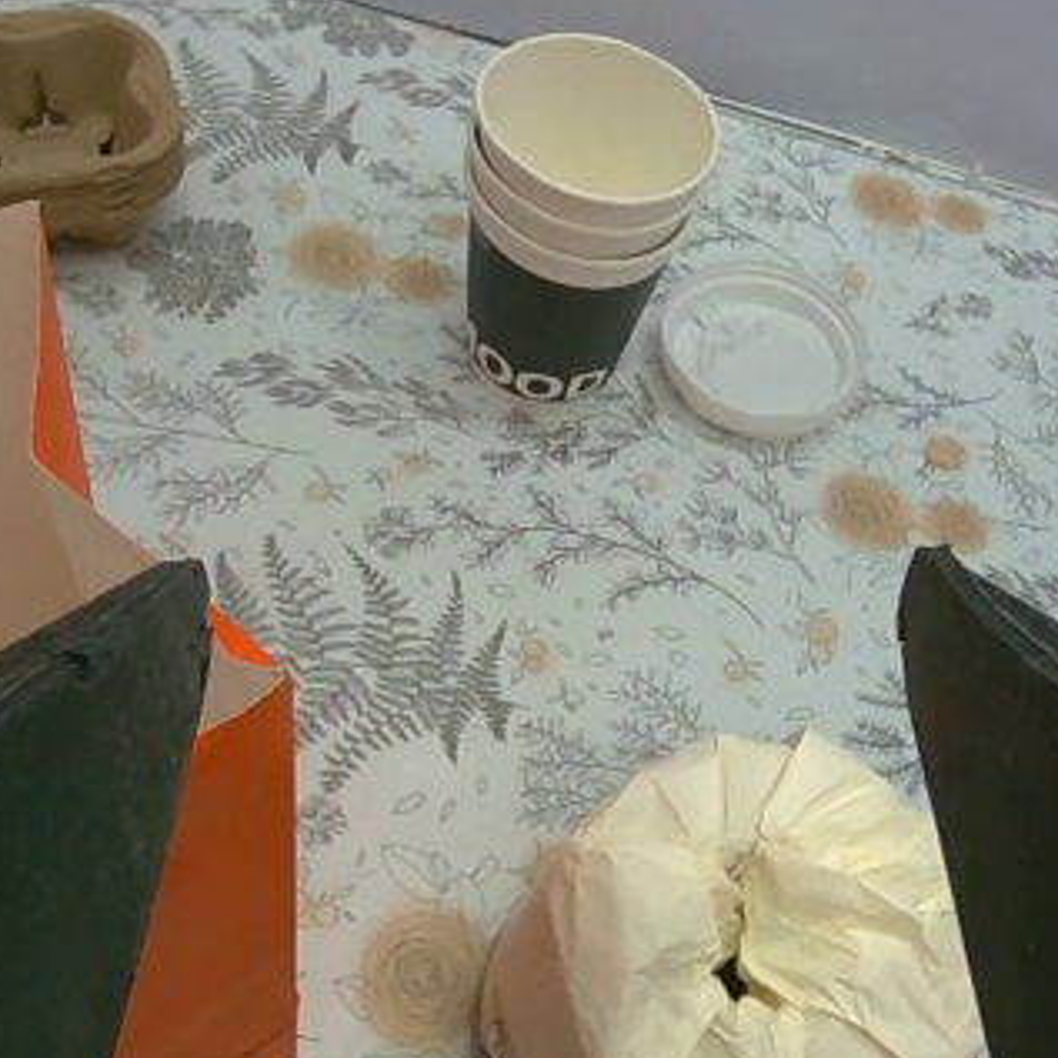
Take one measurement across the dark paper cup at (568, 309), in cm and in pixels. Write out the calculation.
Real span: about 6.7 cm
Endpoints: (468, 291), (635, 322)
Span in the image = sqrt((635 - 468)^2 + (322 - 291)^2) = 170 px
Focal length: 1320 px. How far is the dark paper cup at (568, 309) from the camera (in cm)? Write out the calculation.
Depth = focal length * real span / span in the image = 1320 * 6.7 / 170 = 52.0 cm
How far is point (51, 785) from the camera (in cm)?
10.4
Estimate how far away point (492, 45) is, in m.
0.740
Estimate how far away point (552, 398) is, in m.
0.557
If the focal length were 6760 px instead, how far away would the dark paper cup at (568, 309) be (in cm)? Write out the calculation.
Depth = focal length * real span / span in the image = 6760 * 6.7 / 170 = 266.4 cm
